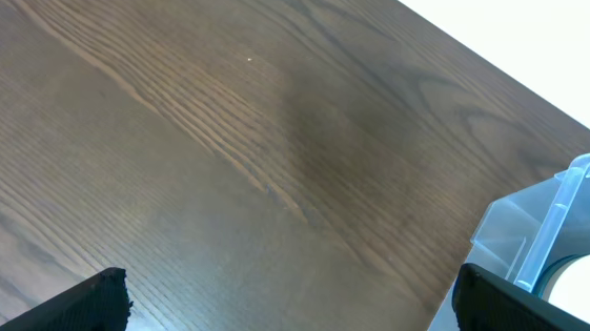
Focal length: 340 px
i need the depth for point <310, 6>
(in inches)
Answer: 18.9 inches
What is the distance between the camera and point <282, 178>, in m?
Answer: 0.408 meters
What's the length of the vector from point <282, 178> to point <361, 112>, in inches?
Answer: 5.4 inches
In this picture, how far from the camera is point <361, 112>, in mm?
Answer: 447 millimeters
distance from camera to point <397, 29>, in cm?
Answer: 49.2 centimeters
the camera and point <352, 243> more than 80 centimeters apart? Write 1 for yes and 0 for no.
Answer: 0
